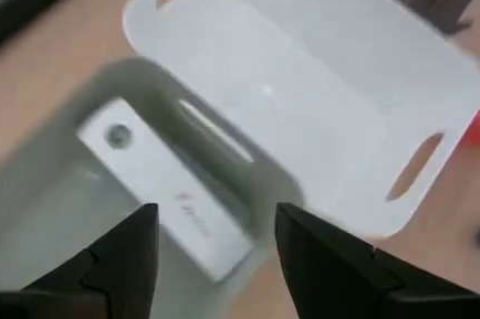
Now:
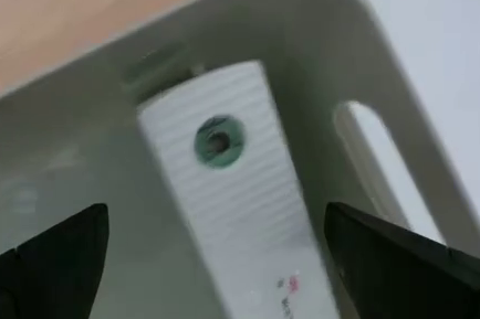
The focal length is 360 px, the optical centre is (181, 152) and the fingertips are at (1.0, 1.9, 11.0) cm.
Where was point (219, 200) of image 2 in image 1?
[130, 163]
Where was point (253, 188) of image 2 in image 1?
[145, 153]
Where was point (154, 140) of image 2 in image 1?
[89, 144]
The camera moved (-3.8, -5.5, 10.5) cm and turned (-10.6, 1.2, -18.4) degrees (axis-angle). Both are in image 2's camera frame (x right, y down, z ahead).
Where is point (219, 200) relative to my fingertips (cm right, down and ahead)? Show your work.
Match in image 1: (130, 163)
Lens distortion: small
With the camera's turn undone = (130, 163) rotated by (10.6, -1.2, 18.4) degrees = (131, 79)
Parallax in y = 79 - 200 = -121 px
Pixels from centre = 79 - 152 = -73 px
Depth = (focal length * move down - pixels from centre * move ahead) / parallax = (360 * (-5.5) - (-73) * 10.5) / (-121) = (-1980 - (-766.5)) / (-121) = -1213.5 / (-121) = 10.0 cm
Right of the camera = (x - centre x) * depth / focal length = (219 - 181) * 10.0 / 360 = 1.1 cm
Down from the camera = (y - centre y) * depth / focal length = (200 - 152) * 10.0 / 360 = 1.3 cm
Offset = (right, down, depth) - fingertips = (1.1, 1.3, 10.0) - (1.0, 1.9, 11.0) = (0.1, -0.6, -1.0) cm
Between the fingers? yes
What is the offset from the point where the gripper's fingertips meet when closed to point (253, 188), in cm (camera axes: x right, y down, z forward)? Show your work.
Match in image 1: (145, 153)
Lens distortion: small
With the camera's turn undone = (145, 153) rotated by (10.6, -1.2, 18.4) degrees = (149, 74)
Parallax in y = 74 - 188 = -114 px
Pixels from centre = 74 - 152 = -78 px
Depth = (focal length * move down - pixels from centre * move ahead) / parallax = (360 * (-5.5) - (-78) * 10.5) / (-114) = (-1980 - (-819)) / (-114) = -1161 / (-114) = 10.2 cm
Right of the camera = (x - centre x) * depth / focal length = (253 - 181) * 10.2 / 360 = 2.0 cm
Down from the camera = (y - centre y) * depth / focal length = (188 - 152) * 10.2 / 360 = 1.0 cm
Offset = (right, down, depth) - fingertips = (2.0, 1.0, 10.2) - (1.0, 1.9, 11.0) = (1.0, -0.9, -0.8) cm
Between the fingers? maybe
